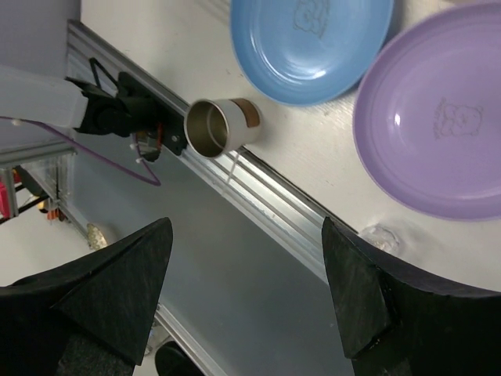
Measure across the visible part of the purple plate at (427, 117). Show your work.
True size ≈ 19.1 cm
Edges: (427, 19), (427, 213)
Size in the image = 213 − 19 = 194 px
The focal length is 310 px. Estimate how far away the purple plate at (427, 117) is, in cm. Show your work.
Depth = focal length × true size / size in the image = 310 × 19.1 / 194 = 30.5 cm
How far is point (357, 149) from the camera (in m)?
0.35
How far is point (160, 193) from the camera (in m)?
0.64
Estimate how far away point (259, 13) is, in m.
0.39
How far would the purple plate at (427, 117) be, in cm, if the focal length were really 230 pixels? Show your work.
Depth = focal length × true size / size in the image = 230 × 19.1 / 194 = 22.6 cm
